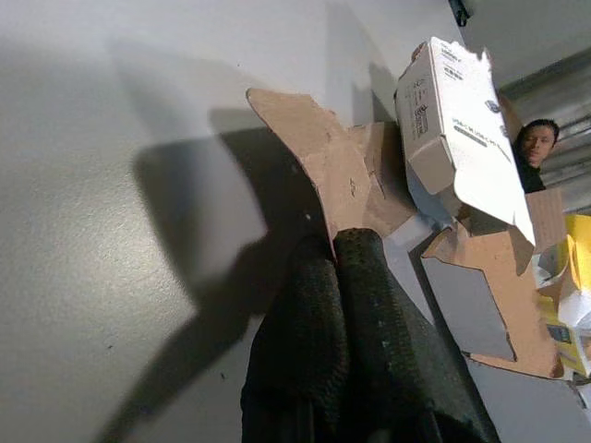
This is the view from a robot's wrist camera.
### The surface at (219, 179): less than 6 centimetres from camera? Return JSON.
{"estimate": false}

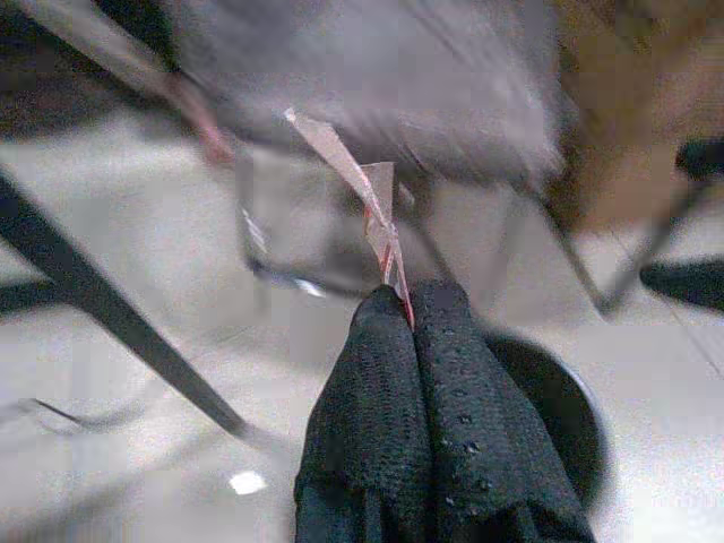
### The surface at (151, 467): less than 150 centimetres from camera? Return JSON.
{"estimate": true}

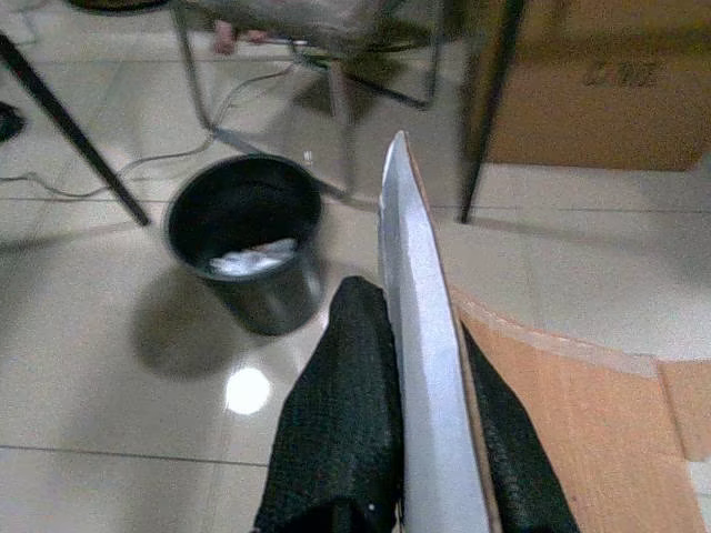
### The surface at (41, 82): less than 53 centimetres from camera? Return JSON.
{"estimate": false}

